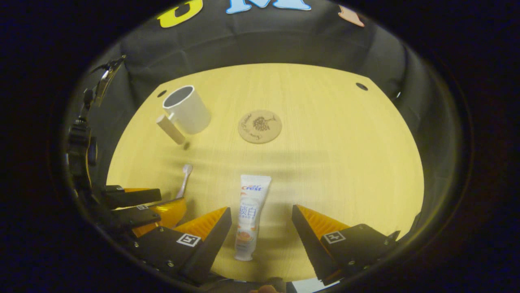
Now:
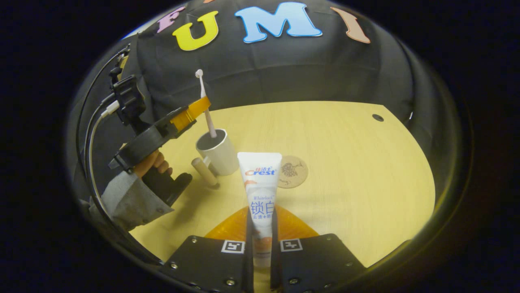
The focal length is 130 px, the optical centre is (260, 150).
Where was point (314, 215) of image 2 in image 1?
[288, 174]
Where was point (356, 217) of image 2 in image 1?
[336, 180]
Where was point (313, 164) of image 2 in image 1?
[288, 120]
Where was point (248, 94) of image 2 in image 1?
[226, 58]
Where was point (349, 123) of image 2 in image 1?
[330, 86]
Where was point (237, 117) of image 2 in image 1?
[212, 79]
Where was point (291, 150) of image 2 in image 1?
[265, 105]
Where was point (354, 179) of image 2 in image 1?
[332, 138]
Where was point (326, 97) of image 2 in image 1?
[308, 62]
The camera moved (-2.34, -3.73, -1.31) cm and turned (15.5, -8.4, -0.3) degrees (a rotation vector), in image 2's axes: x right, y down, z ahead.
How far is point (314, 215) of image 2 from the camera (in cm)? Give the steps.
Same point in image 1: (288, 174)
Lens distortion: too large to triangulate
Estimated depth ≈ 20.4 cm
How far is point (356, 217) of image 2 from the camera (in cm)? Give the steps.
Same point in image 1: (336, 180)
Lens distortion: too large to triangulate
Estimated depth ≈ 16.9 cm
